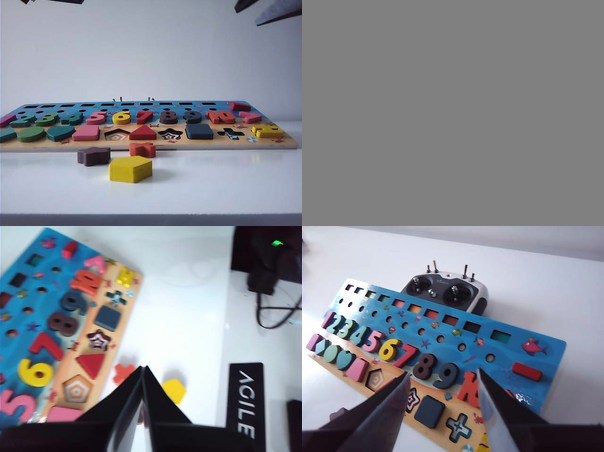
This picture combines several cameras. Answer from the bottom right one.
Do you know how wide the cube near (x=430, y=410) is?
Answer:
1.3 inches
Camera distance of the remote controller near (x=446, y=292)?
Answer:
14.8 inches
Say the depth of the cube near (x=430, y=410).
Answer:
10.9 inches
